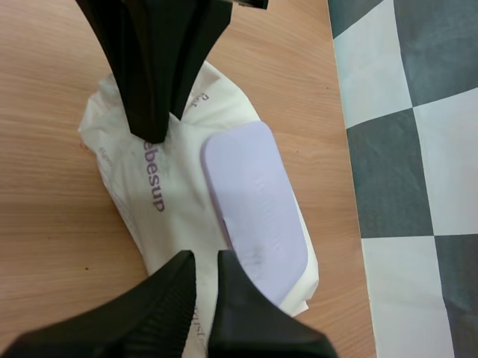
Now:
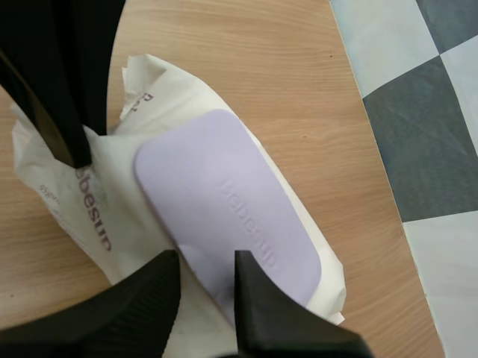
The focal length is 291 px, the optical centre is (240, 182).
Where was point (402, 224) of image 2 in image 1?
[361, 240]
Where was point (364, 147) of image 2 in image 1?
[342, 170]
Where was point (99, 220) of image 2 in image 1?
[158, 186]
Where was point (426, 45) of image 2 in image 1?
[403, 97]
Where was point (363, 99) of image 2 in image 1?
[346, 129]
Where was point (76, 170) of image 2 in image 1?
[145, 143]
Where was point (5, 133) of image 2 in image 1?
[60, 98]
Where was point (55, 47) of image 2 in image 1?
[173, 53]
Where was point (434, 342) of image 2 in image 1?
[369, 340]
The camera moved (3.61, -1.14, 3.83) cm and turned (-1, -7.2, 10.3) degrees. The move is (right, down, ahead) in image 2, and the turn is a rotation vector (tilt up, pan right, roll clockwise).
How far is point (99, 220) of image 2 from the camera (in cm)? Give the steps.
Same point in image 1: (158, 186)
Lens distortion: small
Without the rotation = (158, 186) rotated by (1, 7.2, -10.3) degrees = (198, 192)
Disparity in x = 198 - 99 = 99 px
Pixels from centre = 198 - 240 = -42 px
Depth = (focal length * move right - pixels from centre * move ahead) / disparity = (291 * 3.61 - (-42) * 3.83) / 99 = (1050.51 - (-160.86)) / 99 = 1211.37 / 99 = 12.2 cm
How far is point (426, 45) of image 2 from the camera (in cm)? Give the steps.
Same point in image 1: (403, 97)
Lens distortion: small
Without the rotation = (403, 97) rotated by (1, 7.2, -10.3) degrees = (435, 51)
Disparity in x = 435 - 426 = 9 px, too small to triangulate
Estimated depth ≈ 29.0 cm
